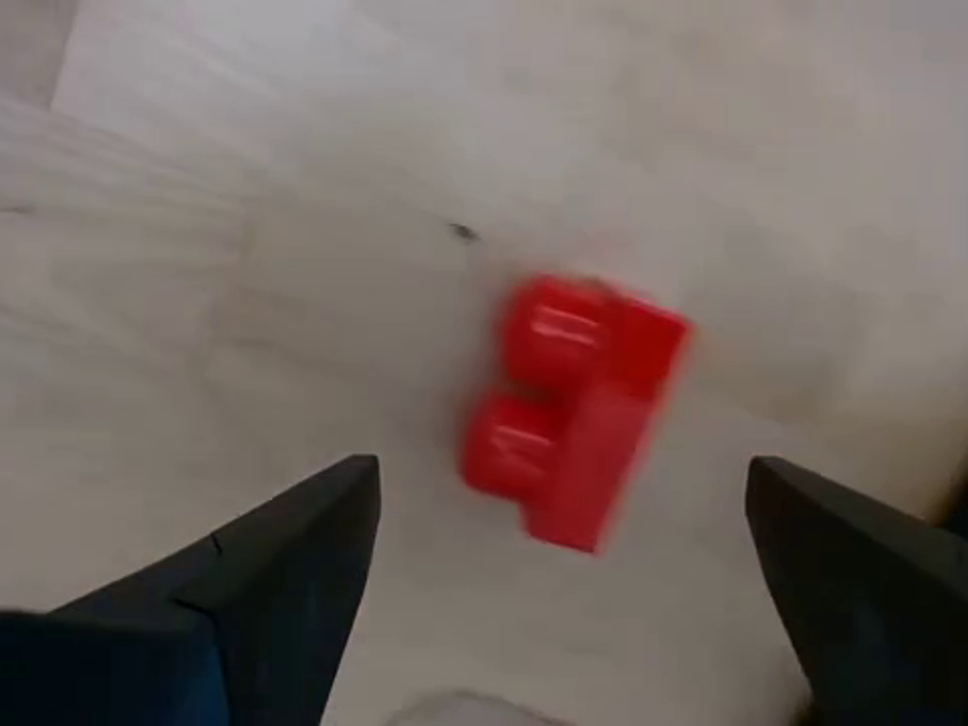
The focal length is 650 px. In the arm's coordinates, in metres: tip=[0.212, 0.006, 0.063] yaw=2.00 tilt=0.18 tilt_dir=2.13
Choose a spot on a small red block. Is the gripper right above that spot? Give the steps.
Small red block: at (569, 410)
Where the gripper would land: (504, 361)
Error right in the image ≈ 0.014 m
Error up in the image ≈ -0.010 m
Image right, in the arm's axes = (cos(yaw), sin(yaw)) = (cos(2.00), sin(2.00)) = (-0.416, 0.909)
Image up, in the arm's axes = (-sin(yaw), cos(yaw)) = (-0.909, -0.416)
Move = error right × image right + error up × image up = 0.014 × (-0.416, 0.909) + (-0.010) × (-0.909, -0.416) = (0.003, 0.017) m
Goal = tip + move = (0.212, 0.006) + (0.003, 0.017) = (0.215, 0.023) m
Length of the move = √(0.003² + 0.017²) = 0.017 m
Lined up (within 0.02 m)? 0.017 < 0.02, so yes
